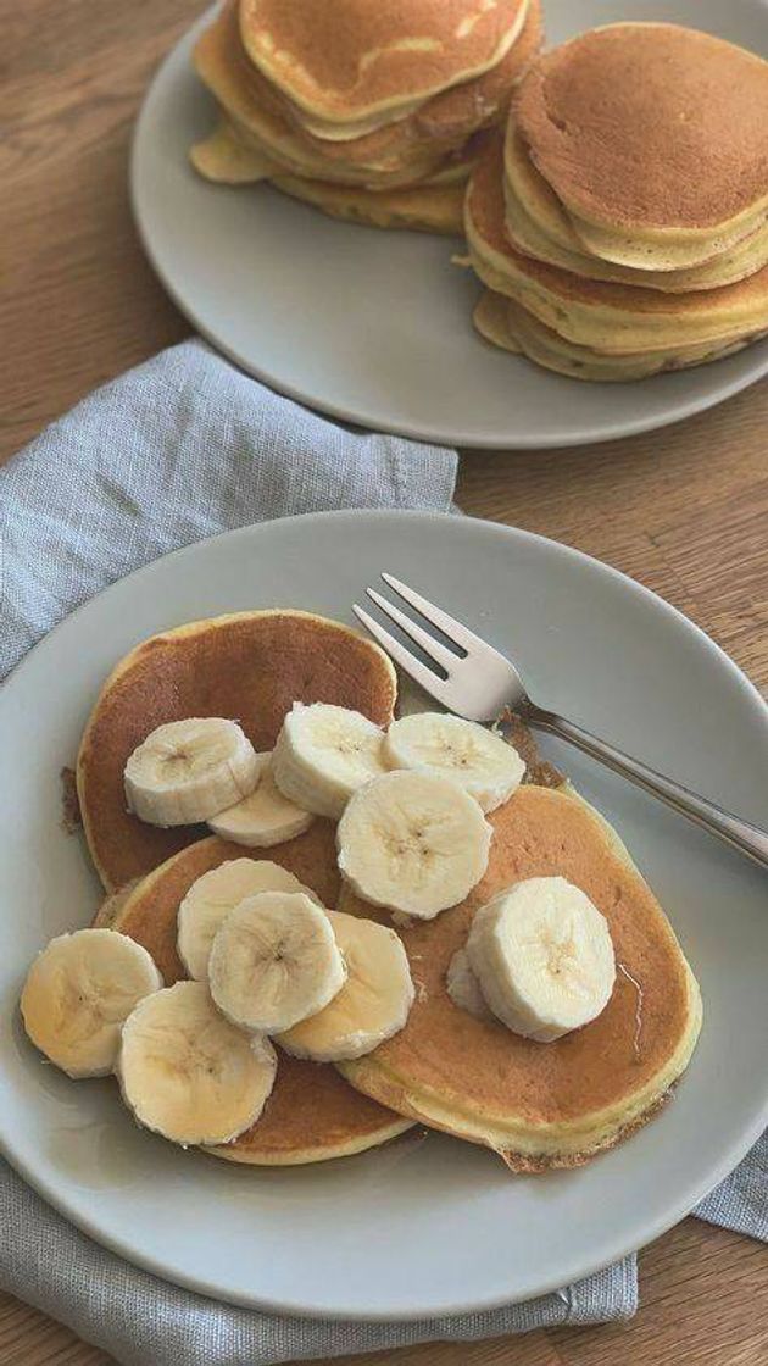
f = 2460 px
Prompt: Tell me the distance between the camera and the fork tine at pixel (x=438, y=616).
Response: Approximately 61.2 centimeters.

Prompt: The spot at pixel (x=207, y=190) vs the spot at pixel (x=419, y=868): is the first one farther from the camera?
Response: Yes.

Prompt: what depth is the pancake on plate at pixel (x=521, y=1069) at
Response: Approximately 52.2 centimeters.

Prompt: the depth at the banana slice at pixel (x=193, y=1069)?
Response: Approximately 51.8 centimeters.

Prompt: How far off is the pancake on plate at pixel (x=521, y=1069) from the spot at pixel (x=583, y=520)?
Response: Approximately 18.6 centimeters.

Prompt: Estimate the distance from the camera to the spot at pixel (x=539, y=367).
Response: Approximately 67.6 centimeters.

